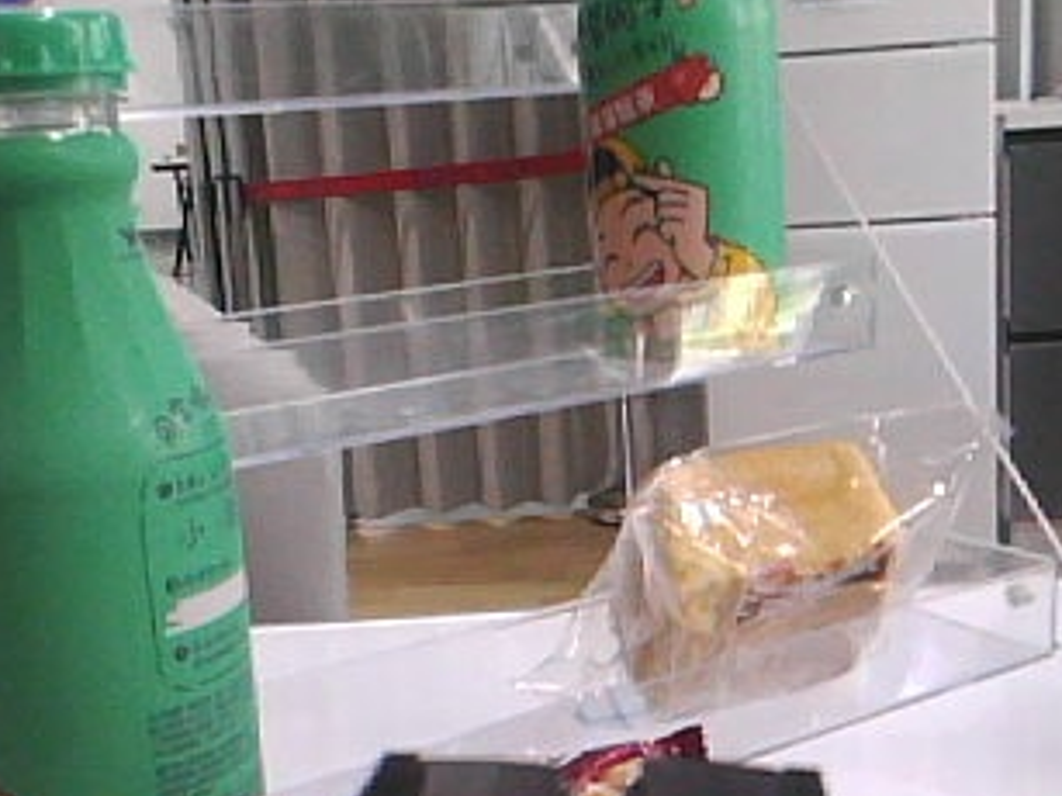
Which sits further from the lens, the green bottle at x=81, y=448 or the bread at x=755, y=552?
The bread
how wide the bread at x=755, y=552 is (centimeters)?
Around 7.9 cm
